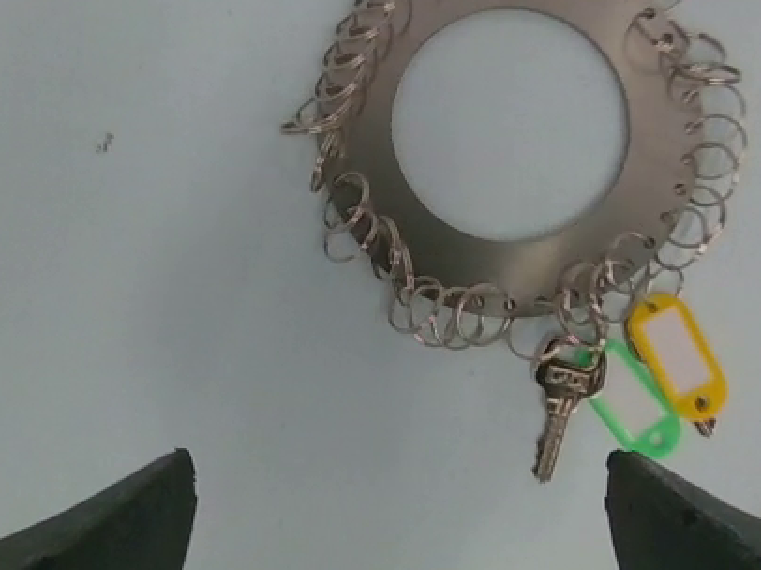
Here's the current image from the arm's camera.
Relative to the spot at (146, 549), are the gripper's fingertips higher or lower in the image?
The gripper's fingertips are higher in the image.
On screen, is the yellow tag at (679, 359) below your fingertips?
No.
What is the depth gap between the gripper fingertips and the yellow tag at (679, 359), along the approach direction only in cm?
Looks like 9.8 centimeters.
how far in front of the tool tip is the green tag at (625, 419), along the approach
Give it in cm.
Something like 8.0 centimeters.
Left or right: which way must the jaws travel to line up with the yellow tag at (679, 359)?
Right.
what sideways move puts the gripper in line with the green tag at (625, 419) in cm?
Probably 8.3 centimeters to the right.
